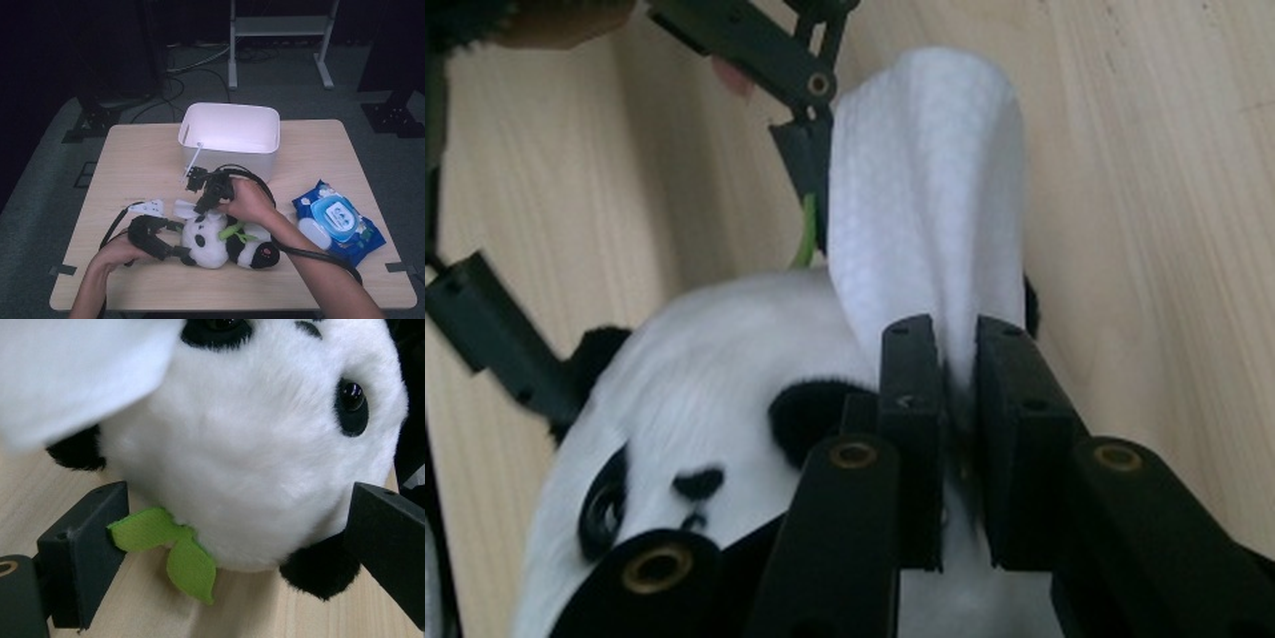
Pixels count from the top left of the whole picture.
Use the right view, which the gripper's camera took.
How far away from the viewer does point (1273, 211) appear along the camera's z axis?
0.189 m

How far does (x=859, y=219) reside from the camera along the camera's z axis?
0.100 meters

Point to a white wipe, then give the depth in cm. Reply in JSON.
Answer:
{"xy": [928, 200], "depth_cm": 9.7}

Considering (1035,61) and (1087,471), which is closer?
(1087,471)

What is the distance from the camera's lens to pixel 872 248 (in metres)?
0.099

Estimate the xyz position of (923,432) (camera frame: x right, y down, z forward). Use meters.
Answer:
(0.009, 0.014, 0.074)

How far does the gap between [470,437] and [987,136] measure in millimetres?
217

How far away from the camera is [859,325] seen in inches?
3.90

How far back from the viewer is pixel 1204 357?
18.7 centimetres

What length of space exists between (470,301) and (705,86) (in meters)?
0.132

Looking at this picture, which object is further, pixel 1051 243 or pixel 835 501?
pixel 1051 243

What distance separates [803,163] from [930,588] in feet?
0.344

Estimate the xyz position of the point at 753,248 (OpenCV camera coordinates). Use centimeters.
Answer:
(-3.5, -2.6, 21.3)

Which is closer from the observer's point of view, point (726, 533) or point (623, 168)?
point (726, 533)

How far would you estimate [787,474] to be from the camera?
0.094 m

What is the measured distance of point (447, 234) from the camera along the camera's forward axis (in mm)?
230

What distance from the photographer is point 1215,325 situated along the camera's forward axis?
0.188 metres

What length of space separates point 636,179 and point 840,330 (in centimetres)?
15.4
